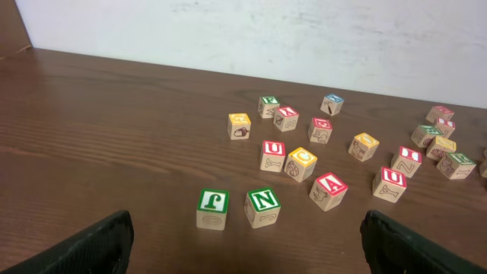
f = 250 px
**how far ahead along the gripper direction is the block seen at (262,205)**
13.1 cm

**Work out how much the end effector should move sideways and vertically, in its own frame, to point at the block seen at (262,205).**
1.9 cm to the right, 10.6 cm down

